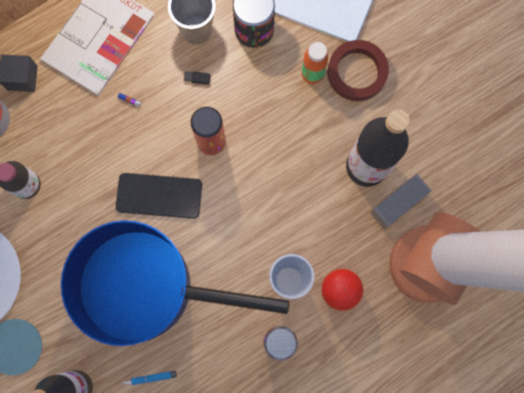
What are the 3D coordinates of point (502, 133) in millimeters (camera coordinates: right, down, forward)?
(438, -114, 1324)

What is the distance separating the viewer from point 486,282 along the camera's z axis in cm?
96.0

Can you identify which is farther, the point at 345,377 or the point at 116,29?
the point at 116,29

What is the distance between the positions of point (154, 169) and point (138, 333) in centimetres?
29.2

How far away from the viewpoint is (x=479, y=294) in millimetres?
1273

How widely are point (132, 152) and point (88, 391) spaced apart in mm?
421

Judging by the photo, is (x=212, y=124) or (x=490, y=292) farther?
(x=490, y=292)

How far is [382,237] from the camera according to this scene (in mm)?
1290

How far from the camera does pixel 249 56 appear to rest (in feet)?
4.42

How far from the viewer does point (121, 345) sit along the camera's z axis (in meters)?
1.14

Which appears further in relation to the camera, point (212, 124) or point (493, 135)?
point (493, 135)

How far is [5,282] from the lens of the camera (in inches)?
49.69

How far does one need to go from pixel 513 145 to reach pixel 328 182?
1.130 feet

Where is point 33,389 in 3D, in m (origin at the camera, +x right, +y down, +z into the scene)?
(-0.391, 0.329, 1.241)

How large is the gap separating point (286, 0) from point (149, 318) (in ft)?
2.08

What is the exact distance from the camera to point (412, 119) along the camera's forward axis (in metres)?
1.33

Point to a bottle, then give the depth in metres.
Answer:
(378, 149), 1.097 metres

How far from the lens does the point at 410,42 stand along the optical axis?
53.31 inches
